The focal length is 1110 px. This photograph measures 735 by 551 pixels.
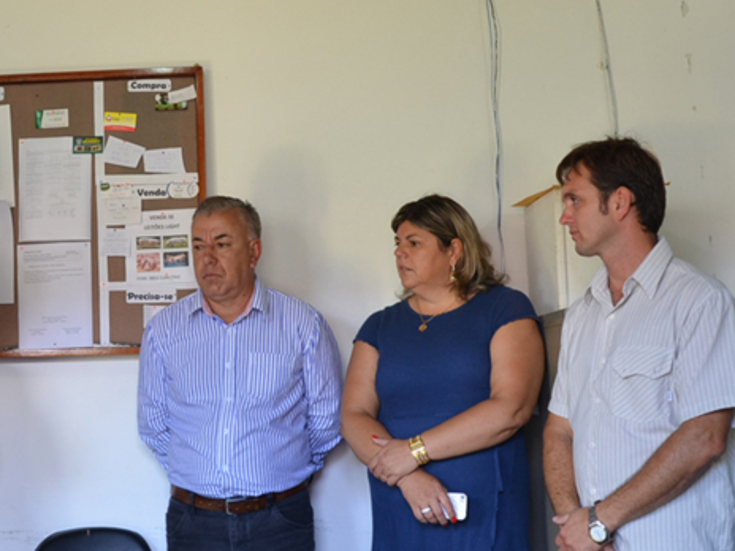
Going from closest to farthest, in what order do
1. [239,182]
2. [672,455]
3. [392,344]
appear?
1. [672,455]
2. [392,344]
3. [239,182]

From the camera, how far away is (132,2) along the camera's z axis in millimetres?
3625

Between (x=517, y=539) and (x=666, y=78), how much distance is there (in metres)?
1.67

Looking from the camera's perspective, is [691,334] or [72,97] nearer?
[691,334]

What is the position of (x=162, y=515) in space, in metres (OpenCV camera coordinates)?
(-0.65, 0.76, 3.47)

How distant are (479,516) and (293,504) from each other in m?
0.55

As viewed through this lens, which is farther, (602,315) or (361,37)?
(361,37)

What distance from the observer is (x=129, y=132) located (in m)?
3.55

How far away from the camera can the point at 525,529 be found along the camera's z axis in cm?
296

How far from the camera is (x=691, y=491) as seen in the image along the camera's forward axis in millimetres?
2523

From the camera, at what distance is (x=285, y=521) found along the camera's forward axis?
307cm

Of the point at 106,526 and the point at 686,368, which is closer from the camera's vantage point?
the point at 686,368

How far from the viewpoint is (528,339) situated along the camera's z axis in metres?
2.96

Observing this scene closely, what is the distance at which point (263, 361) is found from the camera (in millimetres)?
3134

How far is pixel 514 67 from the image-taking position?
3.71 m

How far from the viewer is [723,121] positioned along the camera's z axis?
12.3ft

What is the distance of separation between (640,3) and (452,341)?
1.50 meters

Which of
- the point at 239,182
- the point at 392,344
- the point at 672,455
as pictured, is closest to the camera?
the point at 672,455

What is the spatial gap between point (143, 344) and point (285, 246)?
59cm

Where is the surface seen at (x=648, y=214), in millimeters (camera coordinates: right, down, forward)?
(648, -143, 2663)

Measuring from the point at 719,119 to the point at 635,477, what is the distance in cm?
166

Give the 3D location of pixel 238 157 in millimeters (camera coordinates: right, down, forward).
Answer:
(-424, -386, 3598)

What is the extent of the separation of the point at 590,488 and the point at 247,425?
958 millimetres
